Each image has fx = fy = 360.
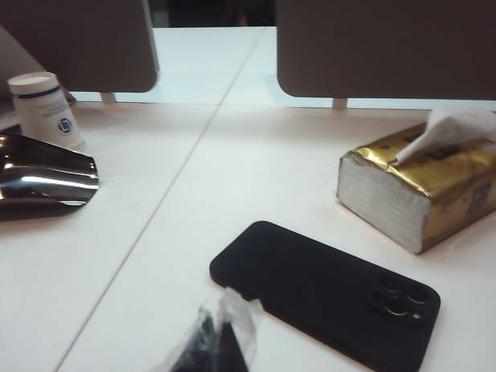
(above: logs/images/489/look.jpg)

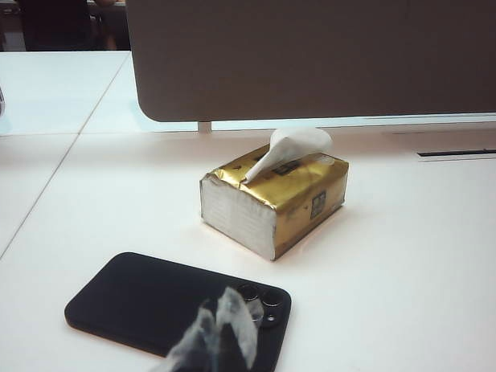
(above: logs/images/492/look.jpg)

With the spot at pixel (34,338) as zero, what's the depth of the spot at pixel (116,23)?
The spot at pixel (116,23) is 279.2 centimeters farther back.
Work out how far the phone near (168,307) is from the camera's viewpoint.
27.6 centimeters, roughly.
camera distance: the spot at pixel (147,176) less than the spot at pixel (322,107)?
Yes.
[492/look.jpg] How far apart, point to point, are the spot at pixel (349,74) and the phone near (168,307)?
47.9 centimeters or so.
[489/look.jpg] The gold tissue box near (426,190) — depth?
Looks like 28.3 centimeters.
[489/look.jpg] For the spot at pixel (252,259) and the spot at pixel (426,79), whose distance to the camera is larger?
The spot at pixel (426,79) is further away.
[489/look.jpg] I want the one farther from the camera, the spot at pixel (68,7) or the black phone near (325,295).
The spot at pixel (68,7) is further.
